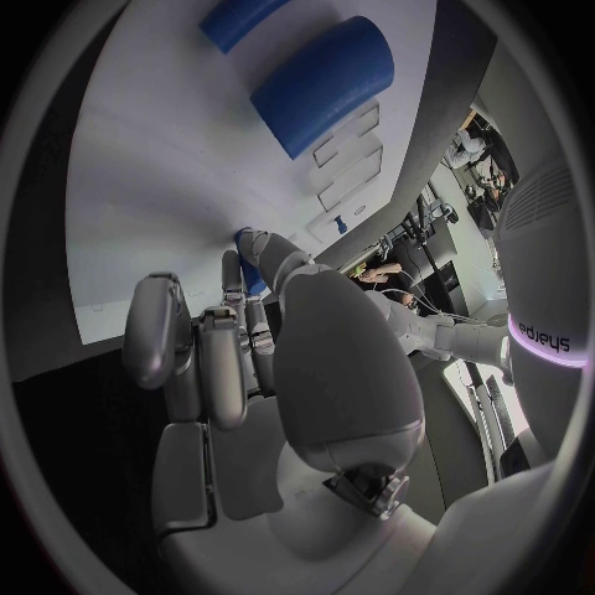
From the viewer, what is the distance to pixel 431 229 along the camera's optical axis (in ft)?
3.77

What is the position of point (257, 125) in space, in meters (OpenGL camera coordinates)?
(-0.020, 0.077, -0.073)

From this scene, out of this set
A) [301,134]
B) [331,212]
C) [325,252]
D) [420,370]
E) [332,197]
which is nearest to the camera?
[301,134]

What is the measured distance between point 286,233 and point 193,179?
136 mm

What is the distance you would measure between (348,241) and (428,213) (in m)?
1.31

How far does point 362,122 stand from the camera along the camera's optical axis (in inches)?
3.31

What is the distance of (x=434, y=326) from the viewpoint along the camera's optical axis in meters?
0.40

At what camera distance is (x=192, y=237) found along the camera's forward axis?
0.12 m

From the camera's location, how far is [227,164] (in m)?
0.08

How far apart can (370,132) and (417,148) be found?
16.3cm

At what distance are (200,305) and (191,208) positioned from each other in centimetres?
16.9

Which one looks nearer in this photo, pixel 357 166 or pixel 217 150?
pixel 217 150

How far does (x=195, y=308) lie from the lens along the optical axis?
9.04 inches

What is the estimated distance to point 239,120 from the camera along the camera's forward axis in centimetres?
6.6

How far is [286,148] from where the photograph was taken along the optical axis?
6.1cm

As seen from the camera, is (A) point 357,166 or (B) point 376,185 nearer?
(A) point 357,166

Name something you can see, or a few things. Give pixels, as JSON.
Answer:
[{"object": "peg", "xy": [249, 269]}]

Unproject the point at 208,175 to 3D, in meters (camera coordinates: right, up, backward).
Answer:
(-0.051, 0.059, -0.083)
